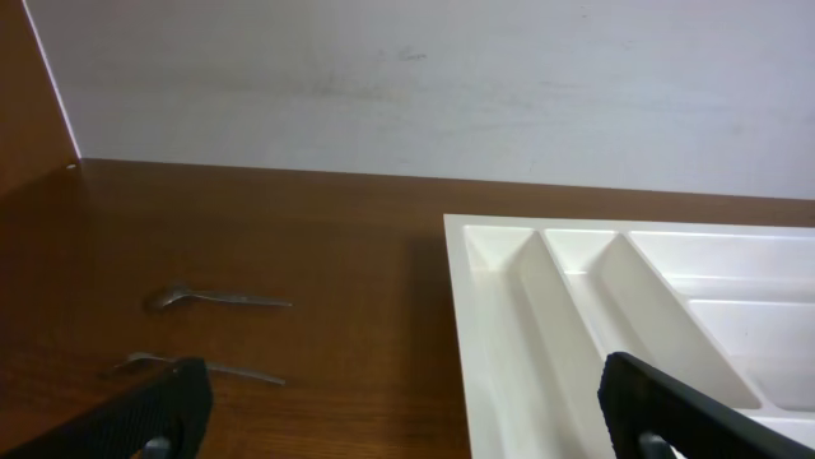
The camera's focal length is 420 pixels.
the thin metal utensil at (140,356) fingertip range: 30.3 cm
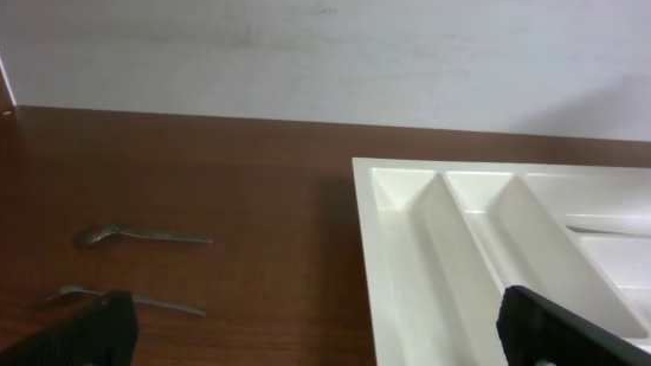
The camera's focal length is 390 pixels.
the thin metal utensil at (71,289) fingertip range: 30.2 cm
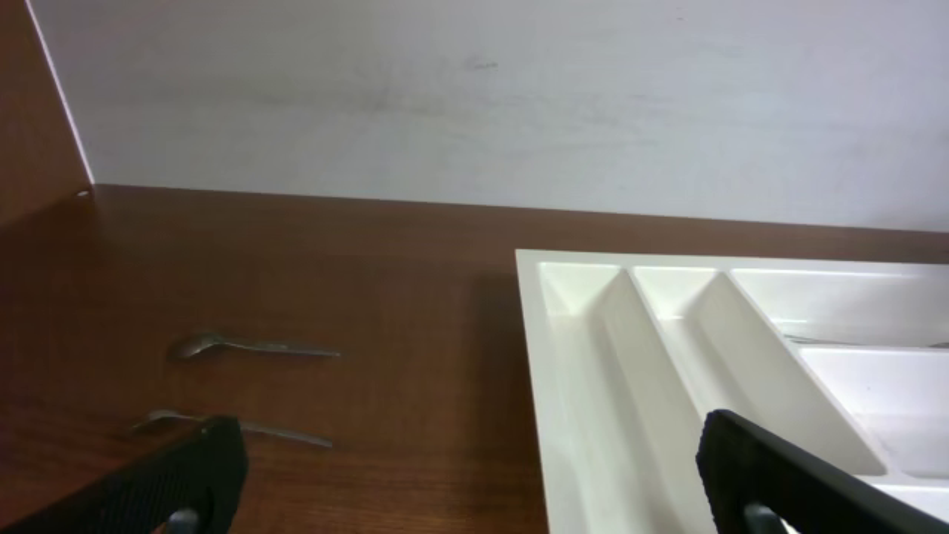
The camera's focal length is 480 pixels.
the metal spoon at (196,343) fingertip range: 35.4 cm
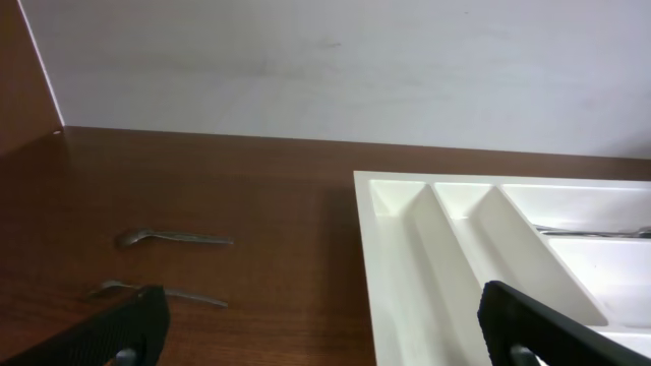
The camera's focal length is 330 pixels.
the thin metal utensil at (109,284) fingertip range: 30.4 cm
